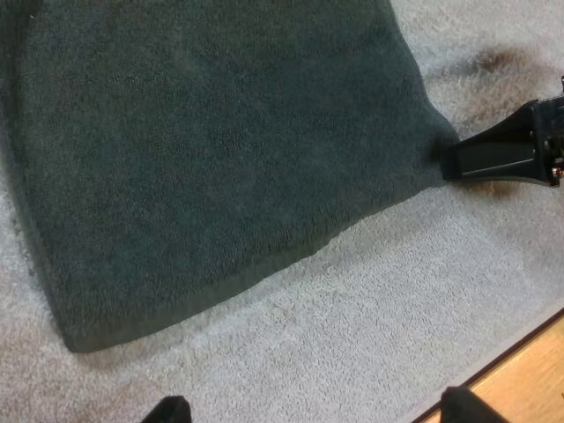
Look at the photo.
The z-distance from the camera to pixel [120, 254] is 29.6cm.
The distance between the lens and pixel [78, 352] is 28.1cm.
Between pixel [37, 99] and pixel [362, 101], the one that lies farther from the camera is pixel [362, 101].
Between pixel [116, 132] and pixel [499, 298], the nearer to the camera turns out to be pixel [116, 132].
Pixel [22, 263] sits 27.9cm from the camera.
